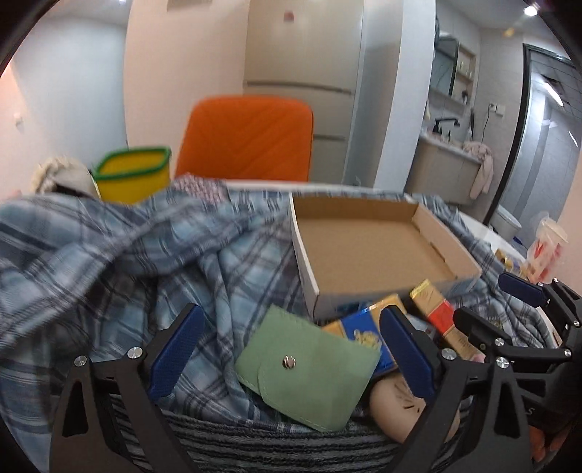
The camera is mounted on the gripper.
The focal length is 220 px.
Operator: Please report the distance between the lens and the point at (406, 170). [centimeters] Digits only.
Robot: 121.0
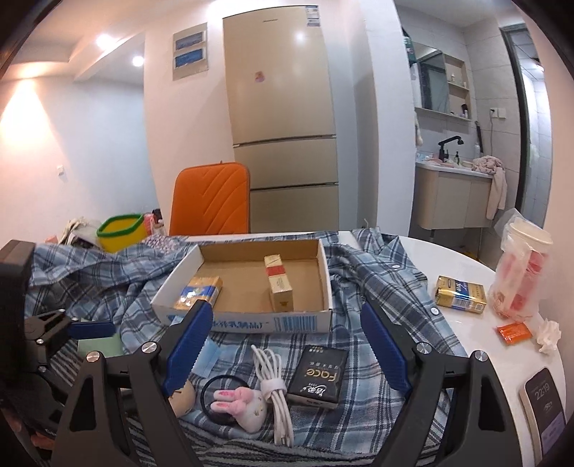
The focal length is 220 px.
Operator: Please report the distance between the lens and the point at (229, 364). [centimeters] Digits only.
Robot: 21.1
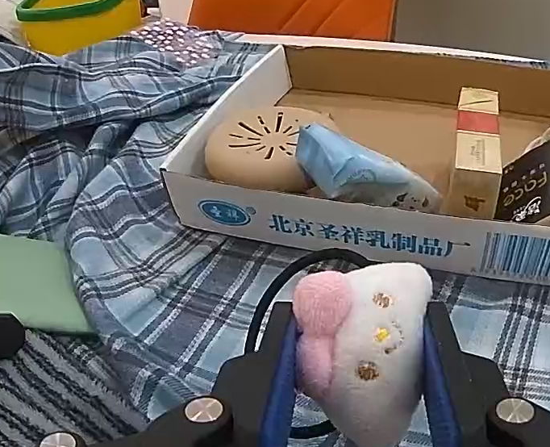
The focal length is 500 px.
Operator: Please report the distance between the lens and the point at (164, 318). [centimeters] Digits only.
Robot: 24.2
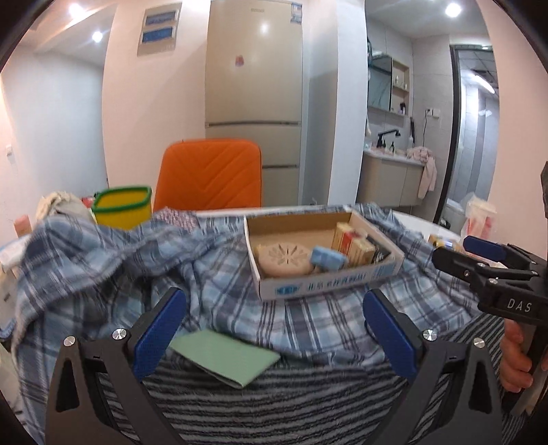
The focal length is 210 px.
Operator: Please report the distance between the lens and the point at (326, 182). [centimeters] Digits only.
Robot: 139.7
